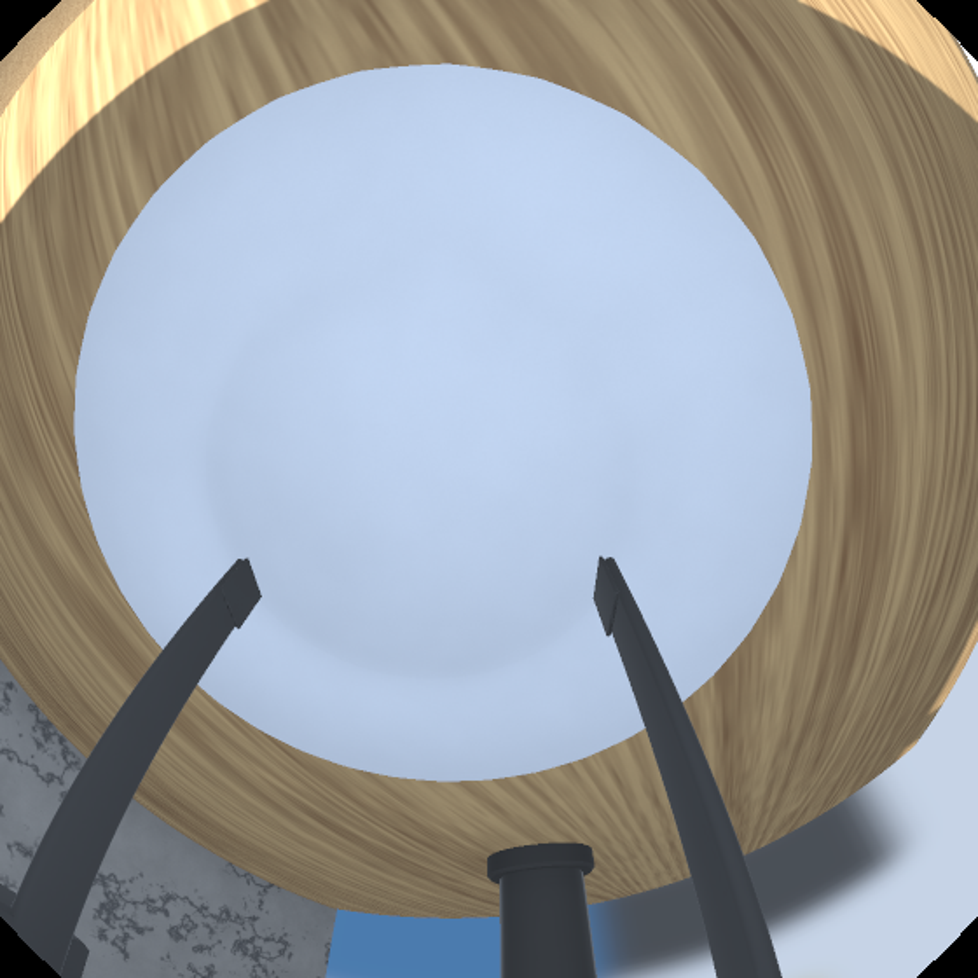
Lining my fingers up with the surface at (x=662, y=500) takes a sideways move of 3 inches right.
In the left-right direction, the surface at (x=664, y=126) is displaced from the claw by 3 inches right.
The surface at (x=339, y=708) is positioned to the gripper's left.
